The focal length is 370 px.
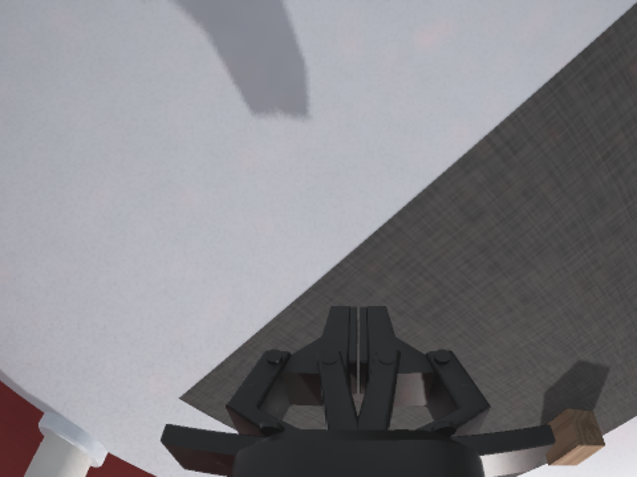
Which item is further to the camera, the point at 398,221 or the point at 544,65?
the point at 398,221

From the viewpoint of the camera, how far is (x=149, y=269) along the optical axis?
0.17 m

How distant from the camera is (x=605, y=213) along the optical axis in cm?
12.0

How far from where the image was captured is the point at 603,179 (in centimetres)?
11.3

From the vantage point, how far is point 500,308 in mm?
152

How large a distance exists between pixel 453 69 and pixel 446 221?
5.6cm

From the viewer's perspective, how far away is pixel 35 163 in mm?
146

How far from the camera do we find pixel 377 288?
0.15 metres

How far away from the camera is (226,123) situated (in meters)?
0.13

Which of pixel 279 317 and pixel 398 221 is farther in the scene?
pixel 279 317

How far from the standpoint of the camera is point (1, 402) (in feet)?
1.27

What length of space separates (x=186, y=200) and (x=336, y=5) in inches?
3.65

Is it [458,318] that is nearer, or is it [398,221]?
[398,221]

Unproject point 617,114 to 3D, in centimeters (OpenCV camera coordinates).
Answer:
(10.7, -4.6, 9.9)

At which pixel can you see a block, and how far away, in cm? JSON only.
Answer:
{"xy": [573, 437], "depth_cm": 17.2}

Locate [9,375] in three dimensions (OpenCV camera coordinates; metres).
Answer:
(-0.344, 0.148, 0.297)

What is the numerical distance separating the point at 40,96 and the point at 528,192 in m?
0.21

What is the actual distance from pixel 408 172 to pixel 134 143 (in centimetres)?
10.6
